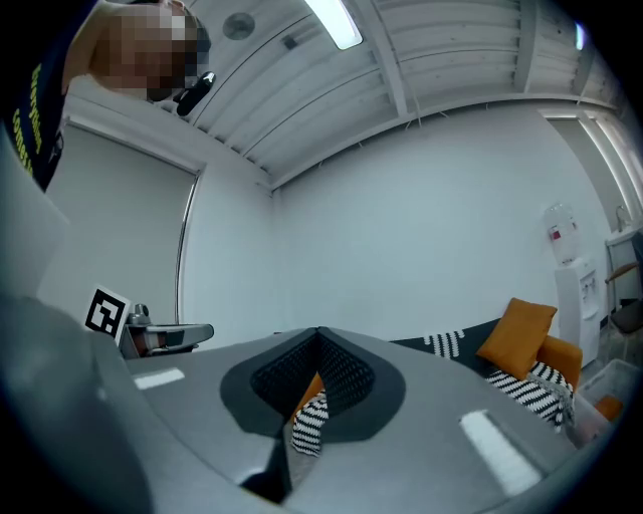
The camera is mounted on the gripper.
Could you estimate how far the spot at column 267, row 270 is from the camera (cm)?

169.8 cm, roughly.

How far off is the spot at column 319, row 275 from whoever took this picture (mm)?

About 1549 mm.

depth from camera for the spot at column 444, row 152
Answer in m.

It's 1.065 m away.

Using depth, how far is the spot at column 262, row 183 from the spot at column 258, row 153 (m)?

~0.396 m

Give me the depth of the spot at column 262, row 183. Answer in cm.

Its depth is about 185.9 cm.

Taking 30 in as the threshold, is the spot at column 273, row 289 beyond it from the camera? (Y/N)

Y

